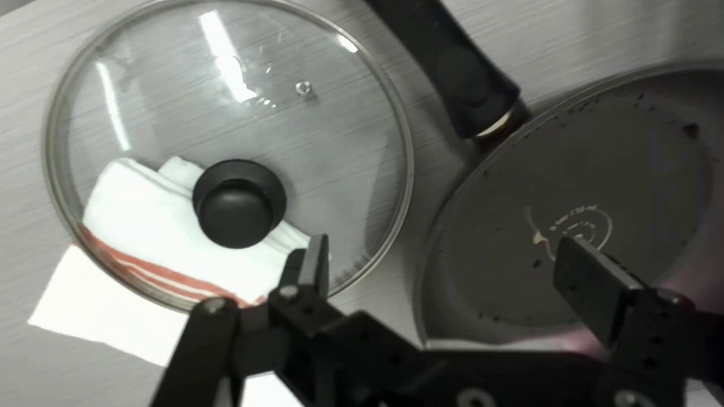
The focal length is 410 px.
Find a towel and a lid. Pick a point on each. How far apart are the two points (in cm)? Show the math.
Towel: at (139, 216), depth ~ 30.0 cm
Lid: at (227, 144), depth ~ 28.7 cm
Gap across the image ~ 8.4 cm
Depth gap = 30.0 - 28.7 = 1.3 cm
Total distance = sqrt(gap across the image**2 + depth gap**2) = sqrt(8.4**2 + 1.3**2) = 8.5 cm
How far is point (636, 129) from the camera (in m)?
0.31
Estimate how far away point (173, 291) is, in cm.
33.6
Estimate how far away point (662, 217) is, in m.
0.35
